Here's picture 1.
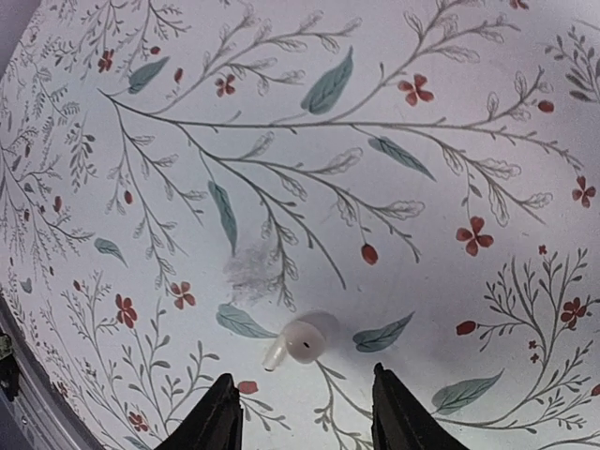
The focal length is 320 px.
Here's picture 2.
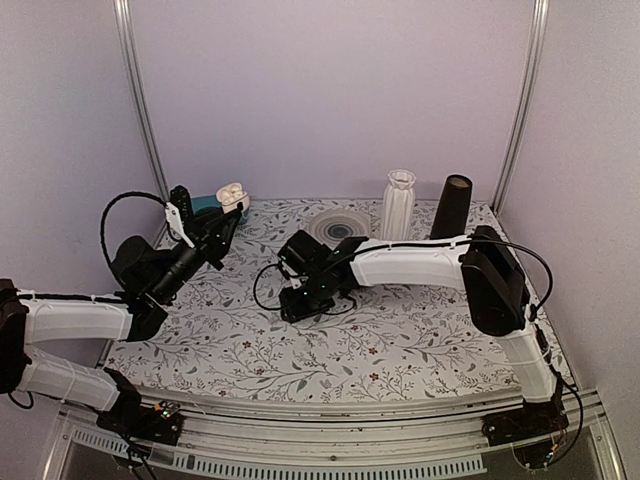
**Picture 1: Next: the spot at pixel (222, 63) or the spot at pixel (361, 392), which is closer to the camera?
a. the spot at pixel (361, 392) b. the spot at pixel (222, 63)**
a

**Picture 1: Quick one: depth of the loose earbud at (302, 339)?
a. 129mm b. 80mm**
a

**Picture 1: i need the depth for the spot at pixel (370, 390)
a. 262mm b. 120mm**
b

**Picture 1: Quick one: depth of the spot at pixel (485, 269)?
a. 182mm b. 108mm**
b

